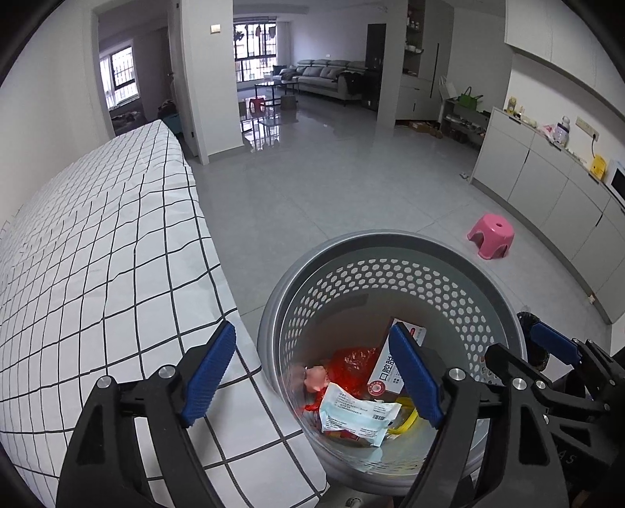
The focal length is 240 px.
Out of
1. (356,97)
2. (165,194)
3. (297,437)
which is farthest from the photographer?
(356,97)

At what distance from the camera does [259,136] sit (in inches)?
96.96

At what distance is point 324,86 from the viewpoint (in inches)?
143.39

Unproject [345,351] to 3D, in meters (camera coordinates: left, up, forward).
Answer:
(-0.053, -0.145, 0.366)

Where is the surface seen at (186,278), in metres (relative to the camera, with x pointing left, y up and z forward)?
(0.109, -0.015, 0.186)

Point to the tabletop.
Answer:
(98, 274)

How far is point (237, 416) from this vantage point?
117 millimetres

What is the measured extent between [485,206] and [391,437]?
2.078 metres

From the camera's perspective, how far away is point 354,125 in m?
2.817

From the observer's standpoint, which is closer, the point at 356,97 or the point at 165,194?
the point at 165,194

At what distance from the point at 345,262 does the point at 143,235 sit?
239 millimetres

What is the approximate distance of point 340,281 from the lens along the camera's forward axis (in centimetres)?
29.0

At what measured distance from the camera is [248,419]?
117 mm

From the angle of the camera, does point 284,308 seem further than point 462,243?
No

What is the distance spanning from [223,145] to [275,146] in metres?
0.525

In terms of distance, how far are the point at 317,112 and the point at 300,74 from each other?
8.716 feet

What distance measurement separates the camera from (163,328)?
0.153 metres

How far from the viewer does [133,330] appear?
14.9cm
